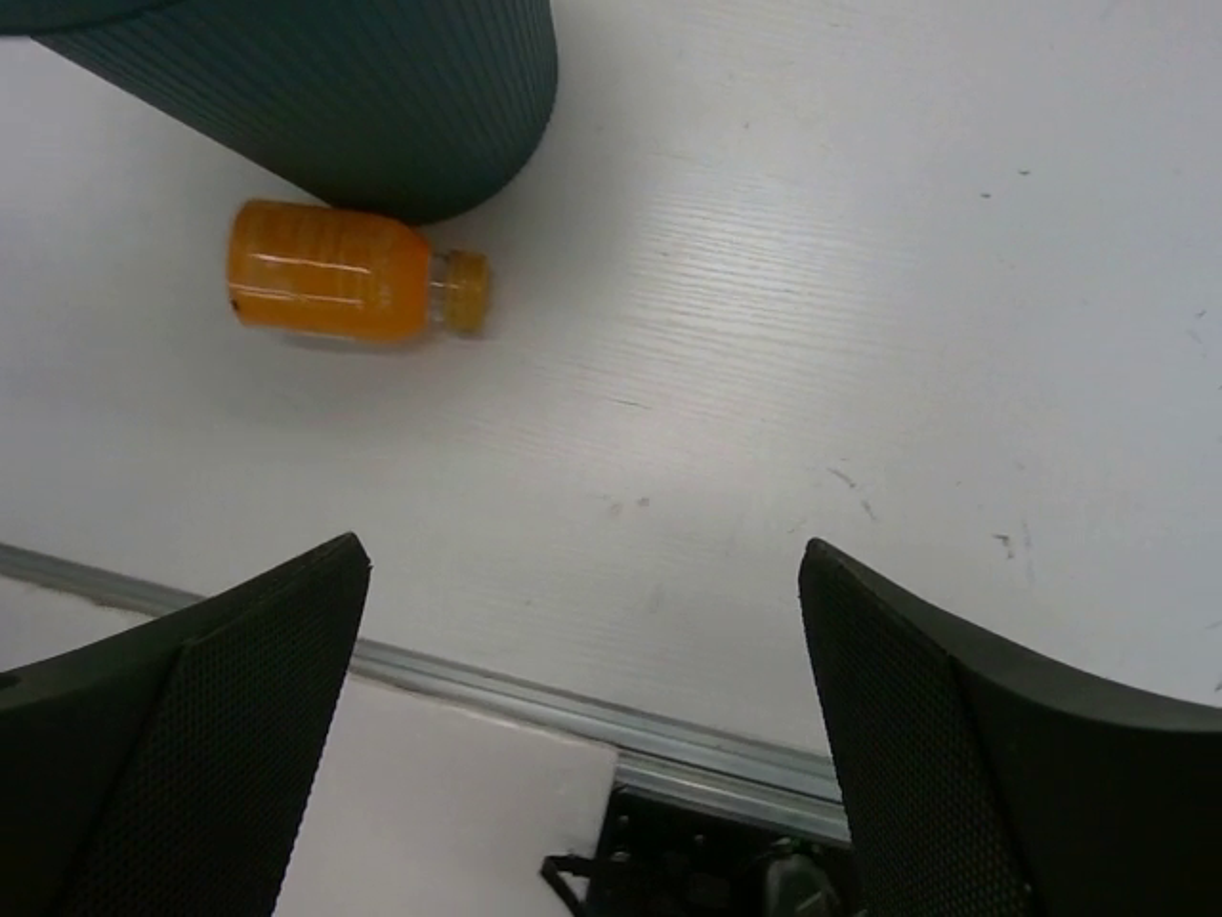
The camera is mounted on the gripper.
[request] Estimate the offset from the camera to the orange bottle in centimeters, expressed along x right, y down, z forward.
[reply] (-13.7, -9.2, 34.0)
